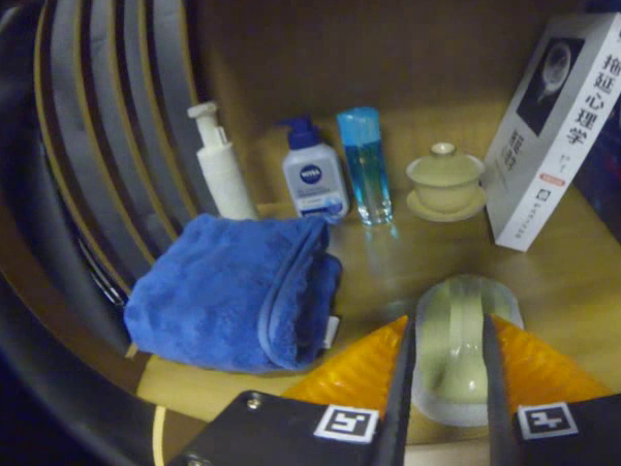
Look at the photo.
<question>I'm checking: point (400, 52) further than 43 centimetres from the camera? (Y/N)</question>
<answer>N</answer>
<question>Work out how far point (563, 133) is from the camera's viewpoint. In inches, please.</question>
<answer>About 7.3 inches</answer>
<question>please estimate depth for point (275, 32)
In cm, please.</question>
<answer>About 32.3 centimetres</answer>
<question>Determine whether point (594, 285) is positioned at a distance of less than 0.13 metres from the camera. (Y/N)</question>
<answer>N</answer>
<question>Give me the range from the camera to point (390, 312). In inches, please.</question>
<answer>About 9.9 inches</answer>
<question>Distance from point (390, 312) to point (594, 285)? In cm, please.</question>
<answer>About 16.6 centimetres</answer>
